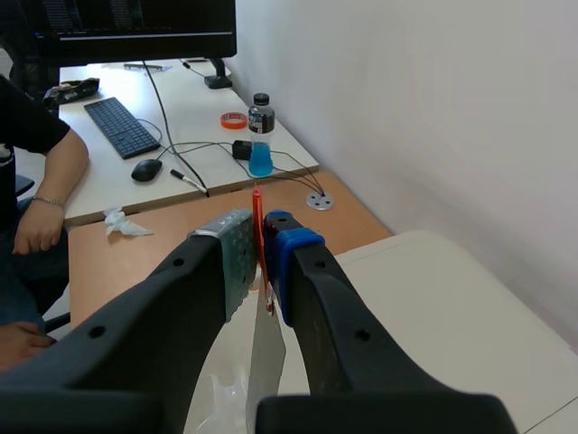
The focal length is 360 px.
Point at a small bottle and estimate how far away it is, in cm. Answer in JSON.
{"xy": [262, 115], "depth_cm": 88.8}
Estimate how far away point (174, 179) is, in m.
0.959
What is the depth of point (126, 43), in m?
1.109
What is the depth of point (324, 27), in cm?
89.7
